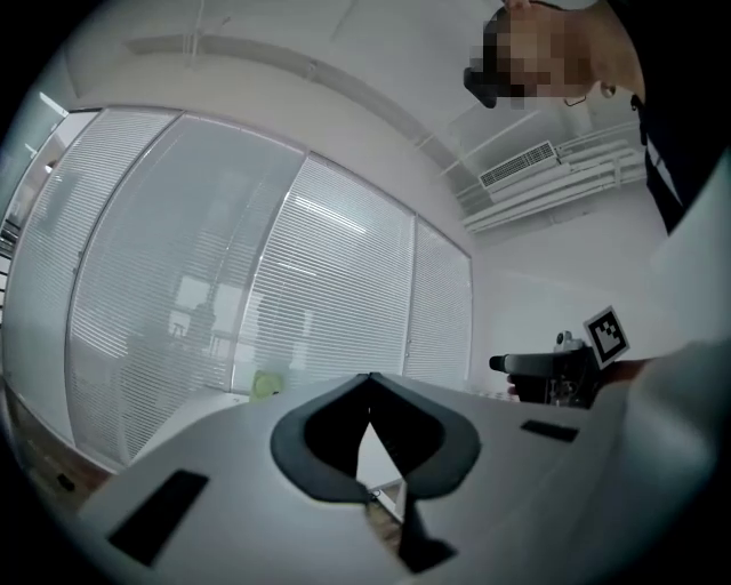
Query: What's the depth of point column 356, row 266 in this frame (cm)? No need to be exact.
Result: 105 cm
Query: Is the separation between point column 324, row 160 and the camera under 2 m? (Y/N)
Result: Y
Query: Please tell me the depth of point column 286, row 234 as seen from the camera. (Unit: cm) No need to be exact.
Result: 84 cm
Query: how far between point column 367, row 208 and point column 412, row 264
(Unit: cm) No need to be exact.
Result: 55 cm
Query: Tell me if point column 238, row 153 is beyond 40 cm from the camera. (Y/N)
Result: Y
